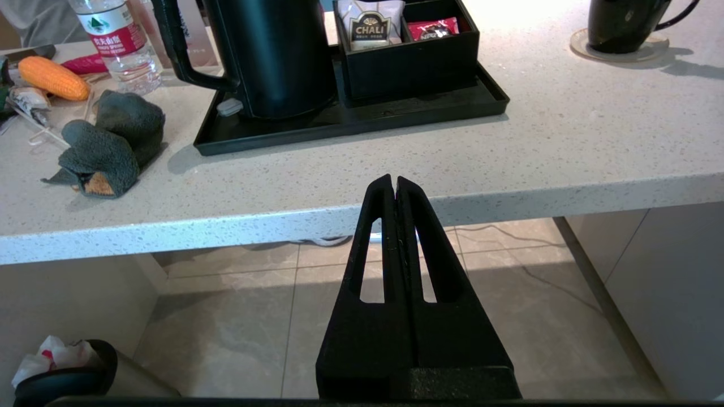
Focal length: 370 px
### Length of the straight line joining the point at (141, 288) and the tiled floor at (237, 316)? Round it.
14 inches

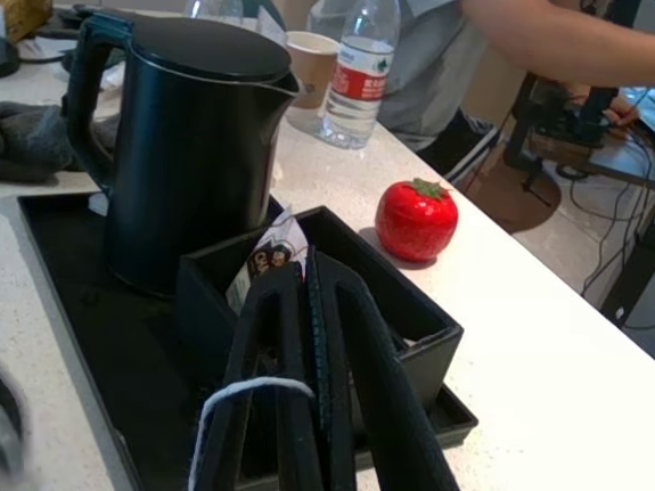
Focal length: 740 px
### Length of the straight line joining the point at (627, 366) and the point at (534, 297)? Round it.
4 inches

